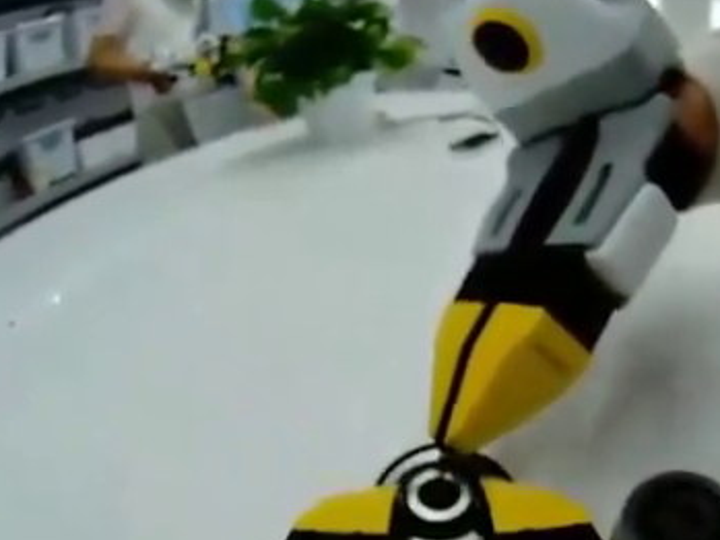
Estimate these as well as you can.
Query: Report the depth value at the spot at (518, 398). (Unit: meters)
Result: about 0.115 m
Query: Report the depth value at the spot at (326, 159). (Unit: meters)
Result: about 0.673 m
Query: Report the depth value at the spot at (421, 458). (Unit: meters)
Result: about 0.135 m
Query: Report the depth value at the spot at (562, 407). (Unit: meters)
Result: about 0.161 m
